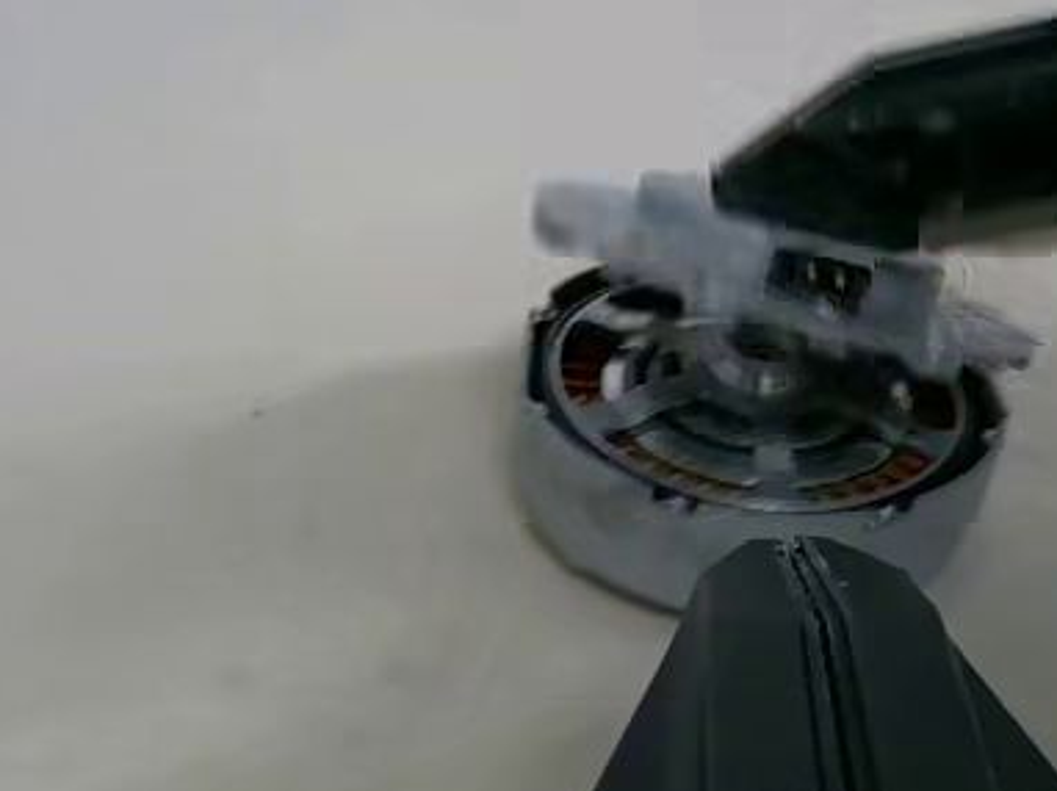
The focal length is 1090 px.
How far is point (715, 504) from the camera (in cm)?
17.1
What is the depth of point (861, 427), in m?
0.189
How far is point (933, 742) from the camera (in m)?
0.066
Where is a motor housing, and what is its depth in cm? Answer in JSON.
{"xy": [643, 521], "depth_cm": 17.4}
